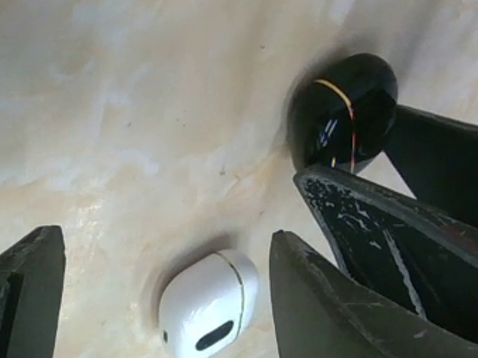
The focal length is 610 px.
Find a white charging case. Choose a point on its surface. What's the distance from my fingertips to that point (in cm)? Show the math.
Where the fingertips would meet: pixel (162, 245), depth ≈ 14.9 cm
White charging case: pixel (207, 299), depth ≈ 23.5 cm
Forward = object depth - fingertip depth = 23.5 - 14.9 = 8.6 cm
Right of the fingertips ≈ 1.8 cm
Down from the fingertips ≈ 3.2 cm
Total distance = √(forward² + right² + down²) = √(8.6² + 1.8² + 3.2²) = 9.4 cm
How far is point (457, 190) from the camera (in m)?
0.25
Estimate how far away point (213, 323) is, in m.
0.24
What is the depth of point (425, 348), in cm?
7.9
